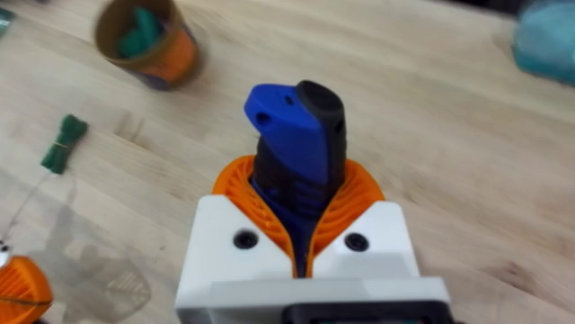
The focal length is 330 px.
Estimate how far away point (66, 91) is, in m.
0.648
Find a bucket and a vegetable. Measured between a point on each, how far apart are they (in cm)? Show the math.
Bucket: pixel (147, 40), depth ≈ 54.7 cm
Vegetable: pixel (62, 143), depth ≈ 57.9 cm
Offset in the image plane ≈ 23.7 cm
Depth offset = 57.9 - 54.7 = 3.2 cm
Distance = √(offset in the image plane² + depth offset²) = √(23.7² + 3.2²) = 23.9 cm
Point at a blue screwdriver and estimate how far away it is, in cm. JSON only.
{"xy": [292, 126], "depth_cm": 15.3}
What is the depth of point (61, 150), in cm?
57.5
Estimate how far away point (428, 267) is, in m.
0.419
